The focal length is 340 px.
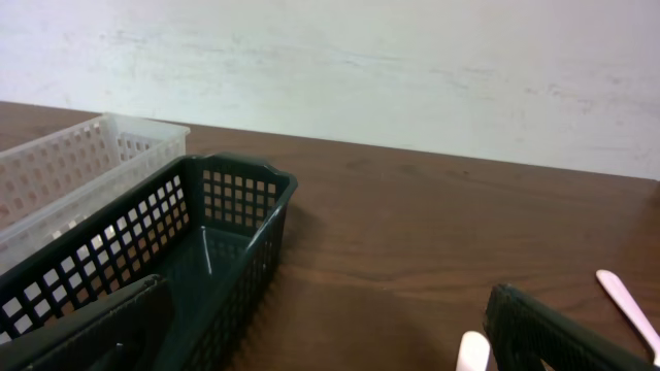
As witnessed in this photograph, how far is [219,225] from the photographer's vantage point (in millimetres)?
368

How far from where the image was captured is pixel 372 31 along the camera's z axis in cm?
51.0

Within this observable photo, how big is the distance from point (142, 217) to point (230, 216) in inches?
3.74

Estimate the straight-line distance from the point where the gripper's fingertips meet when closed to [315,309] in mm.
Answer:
219

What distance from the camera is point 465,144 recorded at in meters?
0.590

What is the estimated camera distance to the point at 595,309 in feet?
1.068

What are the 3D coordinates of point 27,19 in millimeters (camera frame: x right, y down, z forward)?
(-509, -281, 565)

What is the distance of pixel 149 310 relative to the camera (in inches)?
3.38

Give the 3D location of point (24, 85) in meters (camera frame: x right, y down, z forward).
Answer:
(-0.574, -0.188, 0.629)

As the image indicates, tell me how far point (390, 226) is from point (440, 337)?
15.3 centimetres

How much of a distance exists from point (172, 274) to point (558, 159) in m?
0.633

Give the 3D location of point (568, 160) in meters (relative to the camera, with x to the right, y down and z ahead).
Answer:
(0.429, -0.042, 0.588)

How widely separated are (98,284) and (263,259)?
0.132 metres

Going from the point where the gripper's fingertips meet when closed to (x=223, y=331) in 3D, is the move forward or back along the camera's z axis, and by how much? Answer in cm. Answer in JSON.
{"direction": "forward", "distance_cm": 14.0}

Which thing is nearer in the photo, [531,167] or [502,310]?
[502,310]

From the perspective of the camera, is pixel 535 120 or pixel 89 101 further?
pixel 89 101

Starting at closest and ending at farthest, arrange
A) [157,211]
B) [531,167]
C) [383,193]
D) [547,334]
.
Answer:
[547,334], [157,211], [383,193], [531,167]

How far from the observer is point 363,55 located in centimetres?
52.9

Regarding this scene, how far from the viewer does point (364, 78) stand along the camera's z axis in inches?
21.54

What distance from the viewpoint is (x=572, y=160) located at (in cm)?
58.7

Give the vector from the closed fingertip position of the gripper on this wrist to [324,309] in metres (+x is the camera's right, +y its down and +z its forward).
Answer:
(-0.002, 0.078, 0.205)

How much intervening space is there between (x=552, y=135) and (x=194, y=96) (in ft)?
2.059

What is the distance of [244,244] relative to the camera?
1.174 ft

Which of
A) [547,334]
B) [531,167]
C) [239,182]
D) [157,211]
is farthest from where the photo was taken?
[531,167]

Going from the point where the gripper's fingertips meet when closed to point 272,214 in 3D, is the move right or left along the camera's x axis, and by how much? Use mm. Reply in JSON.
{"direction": "left", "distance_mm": 45}

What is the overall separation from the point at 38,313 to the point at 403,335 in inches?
10.62
